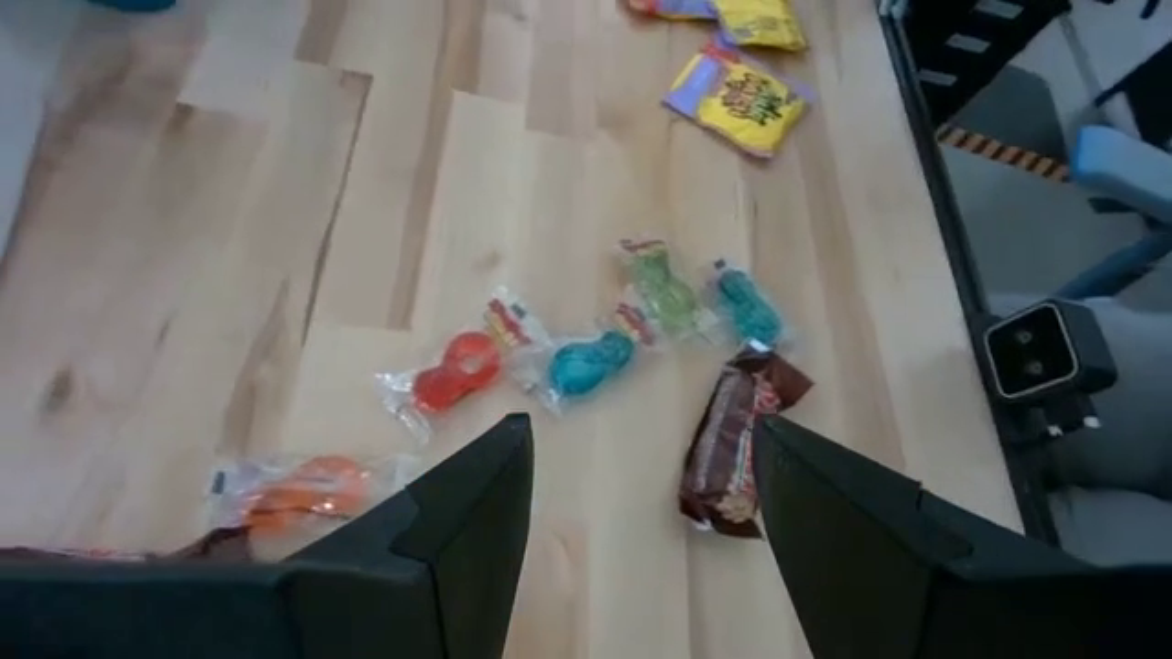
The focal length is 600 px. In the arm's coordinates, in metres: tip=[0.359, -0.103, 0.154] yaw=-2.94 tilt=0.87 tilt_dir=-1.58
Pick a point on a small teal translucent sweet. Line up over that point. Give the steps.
Small teal translucent sweet: at (588, 363)
Going straight down, the gripper lands at: (523, 556)
Gap right in the picture ≈ 0.023 m
Gap up in the picture ≈ 0.085 m
Picture right, in the arm's axes = (cos(yaw), sin(yaw)) = (cos(-2.94), sin(-2.94)) = (-0.980, -0.200)
Picture up, in the arm's axes = (-sin(yaw), cos(yaw)) = (0.200, -0.980)
Move = gap right × picture right + gap up × picture up = 0.023 × (-0.980, -0.200) + 0.085 × (0.200, -0.980) = (-0.006, -0.088) m
Target = tip + move = (0.359, -0.103) + (-0.006, -0.088) = (0.353, -0.191) m
Length of the move = √((-0.006)² + (-0.088)²) = 0.088 m
Lined up to begin with (within 0.02 m)? 0.088 ≥ 0.02, so no
